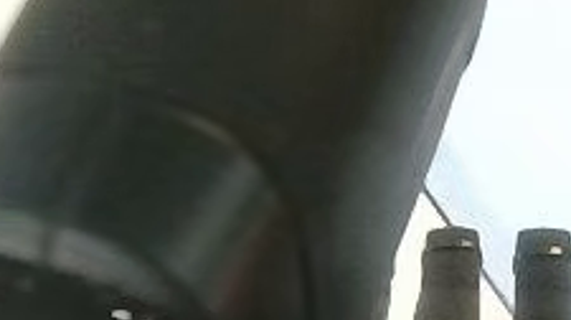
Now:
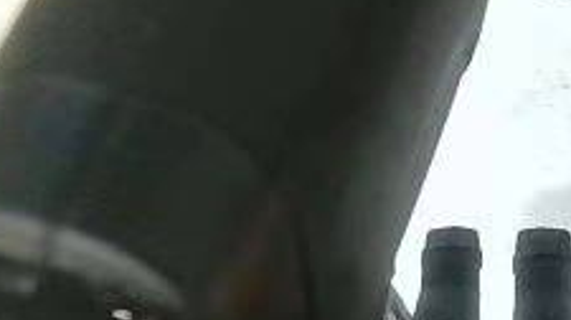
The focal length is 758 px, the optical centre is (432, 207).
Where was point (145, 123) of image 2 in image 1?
on the gripper
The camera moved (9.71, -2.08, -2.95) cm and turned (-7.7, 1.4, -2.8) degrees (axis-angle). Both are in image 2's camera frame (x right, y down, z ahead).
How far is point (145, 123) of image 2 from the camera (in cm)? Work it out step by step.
Same point in image 1: it moves with the camera, so can't triangulate
Estimated depth: about 4.9 cm
